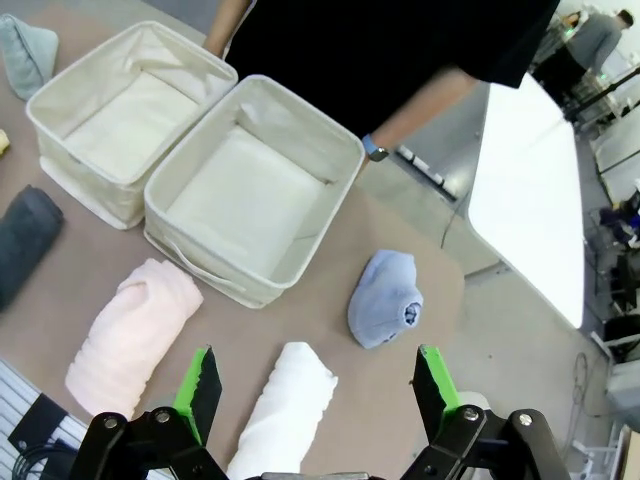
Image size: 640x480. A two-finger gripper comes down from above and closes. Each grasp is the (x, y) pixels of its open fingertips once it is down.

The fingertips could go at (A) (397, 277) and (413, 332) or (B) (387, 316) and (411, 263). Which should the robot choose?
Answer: A

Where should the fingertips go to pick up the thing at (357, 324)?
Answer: [[395, 339], [417, 283]]

